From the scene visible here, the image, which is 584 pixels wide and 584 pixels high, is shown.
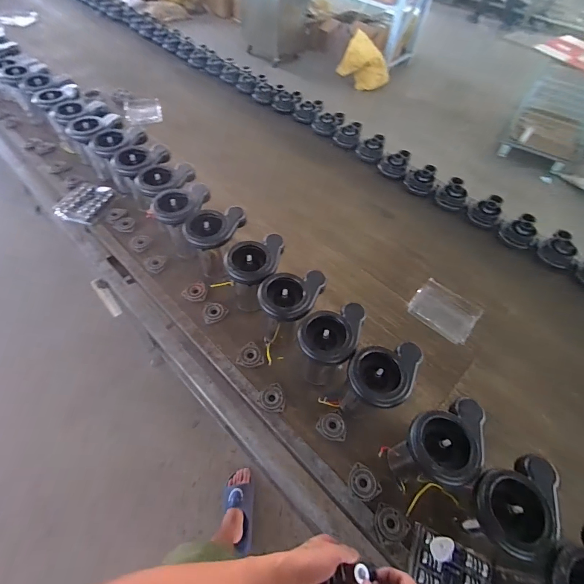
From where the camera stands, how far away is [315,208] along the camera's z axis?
1.343 m

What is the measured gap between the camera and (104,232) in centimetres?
107.2

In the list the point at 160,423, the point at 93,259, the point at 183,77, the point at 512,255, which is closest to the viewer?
the point at 93,259

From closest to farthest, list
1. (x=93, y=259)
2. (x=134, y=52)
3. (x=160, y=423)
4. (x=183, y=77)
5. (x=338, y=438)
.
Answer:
1. (x=338, y=438)
2. (x=93, y=259)
3. (x=160, y=423)
4. (x=183, y=77)
5. (x=134, y=52)

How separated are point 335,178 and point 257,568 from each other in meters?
1.243

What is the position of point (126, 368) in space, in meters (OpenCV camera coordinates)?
(-0.806, 0.370, 1.577)

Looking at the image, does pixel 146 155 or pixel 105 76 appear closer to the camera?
pixel 146 155

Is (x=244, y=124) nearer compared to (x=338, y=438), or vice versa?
(x=338, y=438)

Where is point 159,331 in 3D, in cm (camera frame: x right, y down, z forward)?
(-35.5, 10.6, 86.5)

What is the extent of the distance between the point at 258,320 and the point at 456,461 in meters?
0.539

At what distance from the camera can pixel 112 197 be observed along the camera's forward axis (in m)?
1.148

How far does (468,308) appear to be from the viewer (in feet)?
3.110

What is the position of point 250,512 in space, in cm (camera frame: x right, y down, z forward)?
(-17.3, 91.5, 134.8)

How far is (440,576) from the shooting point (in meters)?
0.601

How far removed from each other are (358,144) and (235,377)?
1.136 m

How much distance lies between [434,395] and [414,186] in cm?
83.3

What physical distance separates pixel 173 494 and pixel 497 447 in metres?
1.255

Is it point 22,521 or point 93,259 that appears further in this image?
point 22,521

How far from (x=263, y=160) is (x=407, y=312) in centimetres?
86.9

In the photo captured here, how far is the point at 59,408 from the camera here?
5.051 feet

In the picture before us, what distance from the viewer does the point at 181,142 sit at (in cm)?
130.3

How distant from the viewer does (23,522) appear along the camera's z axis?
4.398 ft

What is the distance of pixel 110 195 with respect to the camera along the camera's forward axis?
1150mm
